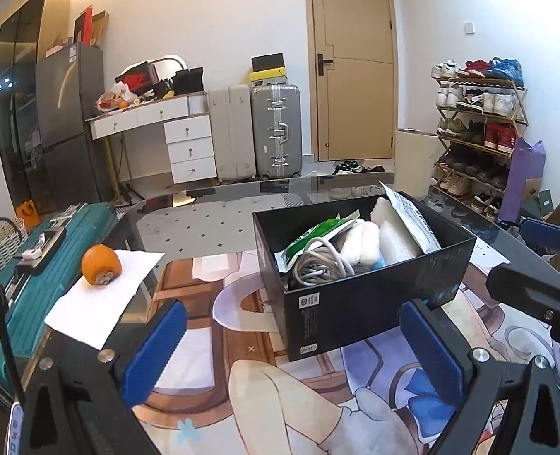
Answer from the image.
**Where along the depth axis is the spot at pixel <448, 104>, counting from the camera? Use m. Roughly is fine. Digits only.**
1.3

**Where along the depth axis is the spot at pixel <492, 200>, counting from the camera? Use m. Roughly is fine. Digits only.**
1.2

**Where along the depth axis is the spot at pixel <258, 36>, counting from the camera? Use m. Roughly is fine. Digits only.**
1.8

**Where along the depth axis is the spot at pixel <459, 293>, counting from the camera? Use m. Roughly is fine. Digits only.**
0.2

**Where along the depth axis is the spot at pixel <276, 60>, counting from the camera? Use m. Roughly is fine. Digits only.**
1.6

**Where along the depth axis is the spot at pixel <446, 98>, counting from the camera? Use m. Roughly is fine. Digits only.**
1.3

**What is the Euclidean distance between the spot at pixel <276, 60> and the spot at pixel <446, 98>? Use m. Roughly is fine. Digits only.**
1.2

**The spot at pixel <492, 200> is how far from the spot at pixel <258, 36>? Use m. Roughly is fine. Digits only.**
2.2

